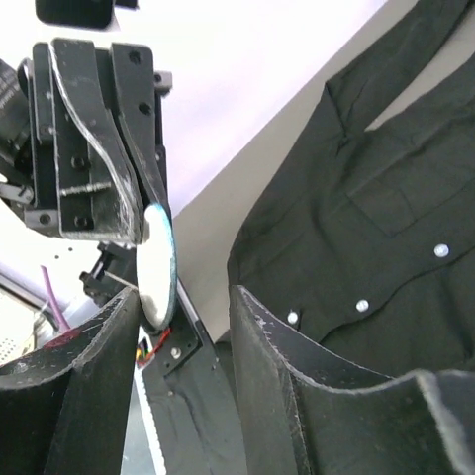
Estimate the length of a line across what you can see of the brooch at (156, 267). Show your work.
Physical span ~ 4.3 cm
Opposite edges: (156, 203), (156, 330)
Apparent span = 330 - 203 = 127 px
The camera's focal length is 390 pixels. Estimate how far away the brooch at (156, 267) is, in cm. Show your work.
Depth = focal length * physical span / apparent span = 390 * 4.3 / 127 = 13.2 cm
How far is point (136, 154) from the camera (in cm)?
16.4
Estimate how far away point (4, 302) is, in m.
0.896
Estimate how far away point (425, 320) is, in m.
0.329
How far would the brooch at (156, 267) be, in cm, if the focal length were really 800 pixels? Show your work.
Depth = focal length * physical span / apparent span = 800 * 4.3 / 127 = 27.1 cm
